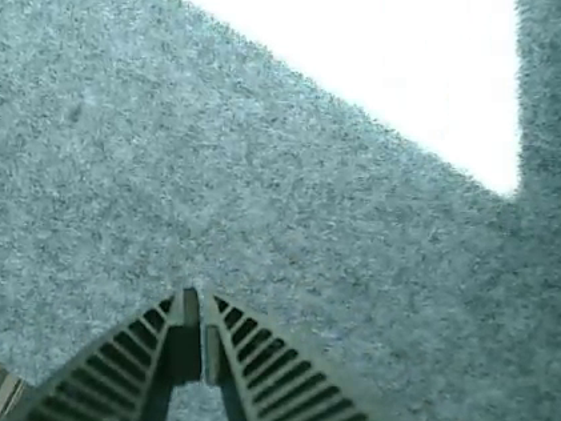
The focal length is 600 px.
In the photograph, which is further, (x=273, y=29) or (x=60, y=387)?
(x=273, y=29)

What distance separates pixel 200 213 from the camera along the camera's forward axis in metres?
0.244

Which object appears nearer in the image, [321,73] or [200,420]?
[321,73]

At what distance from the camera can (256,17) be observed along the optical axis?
22.5 centimetres

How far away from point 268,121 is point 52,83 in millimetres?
88

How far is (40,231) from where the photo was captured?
25.0 centimetres

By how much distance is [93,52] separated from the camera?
0.231 metres

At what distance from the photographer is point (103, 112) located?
0.777ft

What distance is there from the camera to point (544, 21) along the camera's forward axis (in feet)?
0.718

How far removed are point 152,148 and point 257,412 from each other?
16.4 cm

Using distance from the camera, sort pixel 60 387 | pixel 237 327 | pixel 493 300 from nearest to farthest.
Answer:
pixel 60 387, pixel 237 327, pixel 493 300

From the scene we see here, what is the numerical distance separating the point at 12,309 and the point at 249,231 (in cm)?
11.3

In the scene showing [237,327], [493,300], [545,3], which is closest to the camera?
[237,327]

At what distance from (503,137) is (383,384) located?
0.110 m

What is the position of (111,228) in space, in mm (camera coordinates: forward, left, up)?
(248, 71, -8)

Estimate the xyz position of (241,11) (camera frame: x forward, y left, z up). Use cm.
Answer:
(22.4, 1.4, 7.5)

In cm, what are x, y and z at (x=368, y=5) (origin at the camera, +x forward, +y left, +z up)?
(22.1, -3.2, 7.4)

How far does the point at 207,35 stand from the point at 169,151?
0.155ft

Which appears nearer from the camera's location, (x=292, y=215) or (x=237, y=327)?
(x=237, y=327)

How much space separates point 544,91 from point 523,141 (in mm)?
19

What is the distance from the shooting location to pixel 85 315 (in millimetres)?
258

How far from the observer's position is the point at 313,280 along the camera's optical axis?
247 millimetres

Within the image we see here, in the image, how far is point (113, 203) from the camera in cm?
24.5
